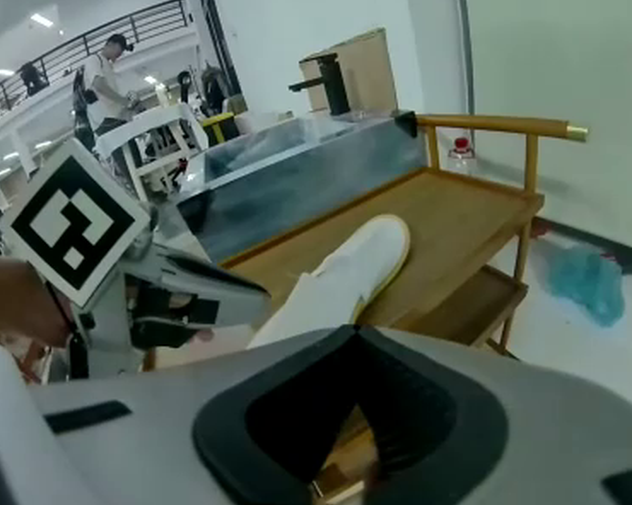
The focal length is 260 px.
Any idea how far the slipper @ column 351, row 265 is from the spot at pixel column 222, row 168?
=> Best guess: 68 centimeters.
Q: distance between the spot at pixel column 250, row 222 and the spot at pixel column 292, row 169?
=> 12 centimeters or so.
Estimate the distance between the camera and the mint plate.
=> I don't see the mint plate anywhere in the frame.
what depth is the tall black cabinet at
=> I can't find the tall black cabinet in this picture.
